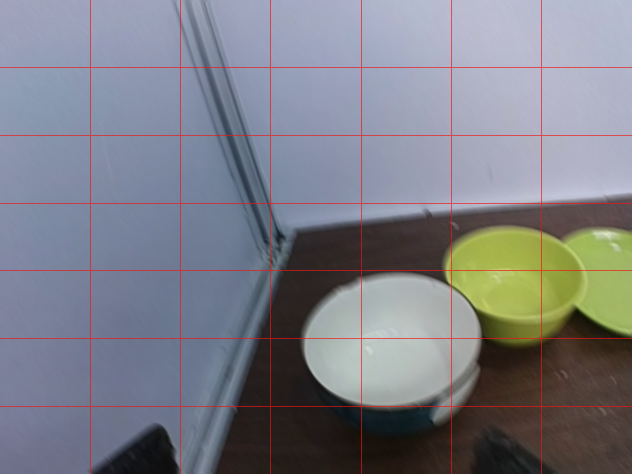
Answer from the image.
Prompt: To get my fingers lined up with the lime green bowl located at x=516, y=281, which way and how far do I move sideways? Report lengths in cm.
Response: 17.0 cm to the right.

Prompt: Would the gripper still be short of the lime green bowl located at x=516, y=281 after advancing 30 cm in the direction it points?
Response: No.

